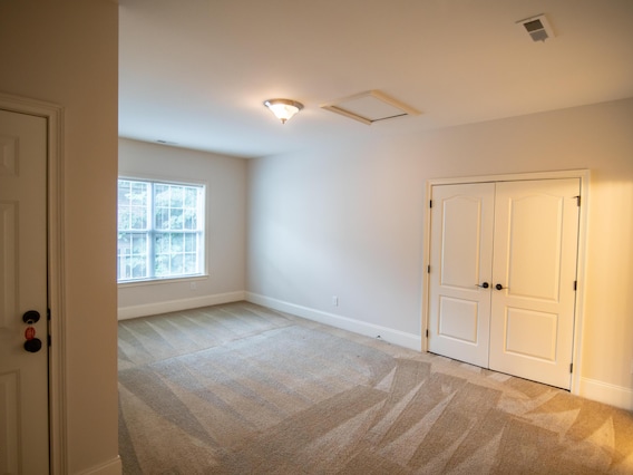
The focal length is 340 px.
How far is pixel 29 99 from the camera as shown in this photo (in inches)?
65.4

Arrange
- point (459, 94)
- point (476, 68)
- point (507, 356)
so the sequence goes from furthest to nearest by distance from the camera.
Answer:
point (507, 356)
point (459, 94)
point (476, 68)

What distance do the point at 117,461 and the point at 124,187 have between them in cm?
435

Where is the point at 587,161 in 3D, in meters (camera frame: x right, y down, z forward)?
(2.55, -0.72, 3.21)

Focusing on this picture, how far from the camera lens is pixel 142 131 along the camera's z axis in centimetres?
466

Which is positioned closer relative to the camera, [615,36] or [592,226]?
[615,36]

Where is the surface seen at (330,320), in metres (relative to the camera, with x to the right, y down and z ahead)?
(0.22, 1.29, 5.31)

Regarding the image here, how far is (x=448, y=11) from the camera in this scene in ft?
6.17

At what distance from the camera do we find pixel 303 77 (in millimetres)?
2784

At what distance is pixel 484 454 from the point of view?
2.39 m

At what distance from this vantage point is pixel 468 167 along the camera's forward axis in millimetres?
3910

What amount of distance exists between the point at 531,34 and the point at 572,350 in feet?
9.45

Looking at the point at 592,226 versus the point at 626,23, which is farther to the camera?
the point at 592,226

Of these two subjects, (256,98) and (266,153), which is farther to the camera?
(266,153)

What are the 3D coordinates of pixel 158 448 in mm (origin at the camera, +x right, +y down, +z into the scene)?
(-1100, 1472, 2366)

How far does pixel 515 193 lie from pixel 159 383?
409cm

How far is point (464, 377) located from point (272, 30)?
3609 millimetres

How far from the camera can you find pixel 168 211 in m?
5.83

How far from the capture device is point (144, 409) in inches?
112

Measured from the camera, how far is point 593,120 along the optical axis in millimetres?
3185

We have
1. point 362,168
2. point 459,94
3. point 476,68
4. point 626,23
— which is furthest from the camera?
point 362,168

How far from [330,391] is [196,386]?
1.29 m

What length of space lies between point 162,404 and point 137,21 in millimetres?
2895
